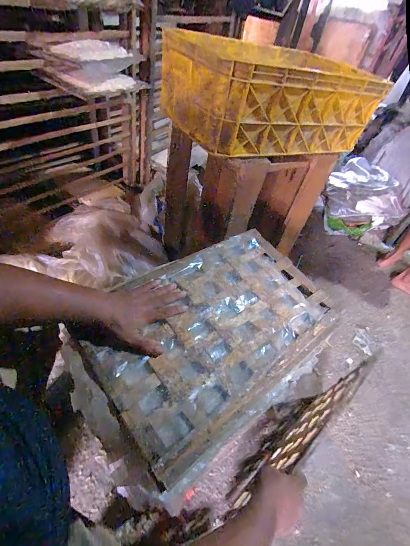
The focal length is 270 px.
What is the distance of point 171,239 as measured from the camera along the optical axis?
1.305 metres

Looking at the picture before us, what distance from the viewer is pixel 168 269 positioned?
24.03 inches

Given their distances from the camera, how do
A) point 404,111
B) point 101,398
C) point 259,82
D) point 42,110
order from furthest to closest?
1. point 404,111
2. point 42,110
3. point 259,82
4. point 101,398

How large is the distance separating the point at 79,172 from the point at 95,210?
1.073 feet

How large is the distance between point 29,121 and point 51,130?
0.326 feet

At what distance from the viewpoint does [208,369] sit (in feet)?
1.572

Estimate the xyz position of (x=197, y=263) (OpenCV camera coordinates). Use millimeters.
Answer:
(-17, -23, 637)

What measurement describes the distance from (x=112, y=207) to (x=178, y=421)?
1001 mm

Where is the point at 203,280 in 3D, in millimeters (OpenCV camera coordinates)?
(-3, 17, 614)

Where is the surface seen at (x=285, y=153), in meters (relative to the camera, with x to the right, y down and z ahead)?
(0.220, -0.329, 0.729)

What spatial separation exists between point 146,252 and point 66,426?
37.77 inches

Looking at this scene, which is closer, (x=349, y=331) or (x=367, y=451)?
(x=367, y=451)

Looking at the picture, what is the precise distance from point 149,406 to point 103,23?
139.2 cm

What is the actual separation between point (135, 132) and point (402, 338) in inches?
64.64

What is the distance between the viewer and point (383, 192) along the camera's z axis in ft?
5.382

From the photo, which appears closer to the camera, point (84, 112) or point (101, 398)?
point (101, 398)

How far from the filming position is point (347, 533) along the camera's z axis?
2.362 ft

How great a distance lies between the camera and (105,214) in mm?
1147

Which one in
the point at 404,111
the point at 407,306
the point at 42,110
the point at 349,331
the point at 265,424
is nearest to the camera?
the point at 265,424

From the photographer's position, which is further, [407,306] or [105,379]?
[407,306]

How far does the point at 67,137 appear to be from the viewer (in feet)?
3.592

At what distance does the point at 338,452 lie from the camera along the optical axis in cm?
87.2

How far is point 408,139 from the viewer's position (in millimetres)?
1866
